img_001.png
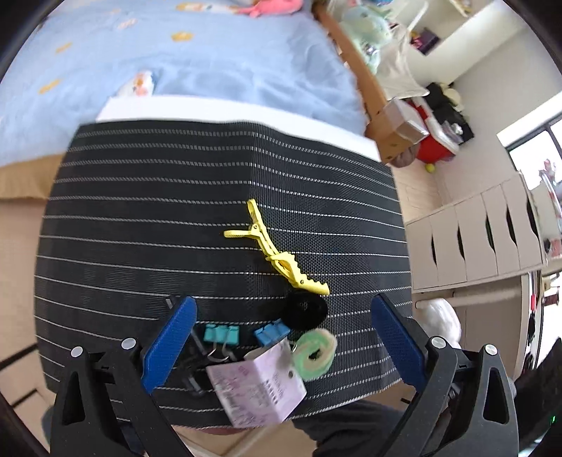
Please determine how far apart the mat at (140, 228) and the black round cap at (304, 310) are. About 0.15 m, straight-line.
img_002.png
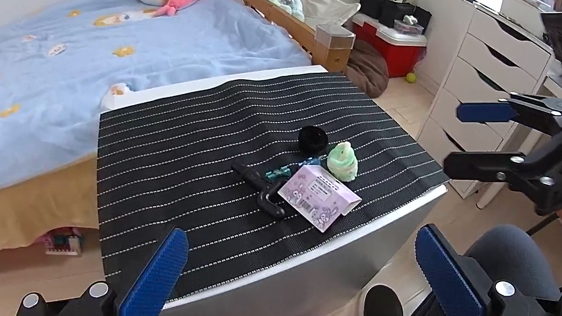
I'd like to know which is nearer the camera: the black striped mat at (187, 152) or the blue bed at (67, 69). The black striped mat, it seems.
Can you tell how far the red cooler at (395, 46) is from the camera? I'd estimate 1.50 m.
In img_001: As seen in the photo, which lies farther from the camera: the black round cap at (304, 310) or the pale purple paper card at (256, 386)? The black round cap, I'd say.
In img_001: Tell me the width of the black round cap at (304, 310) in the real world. 0.04 m wide.
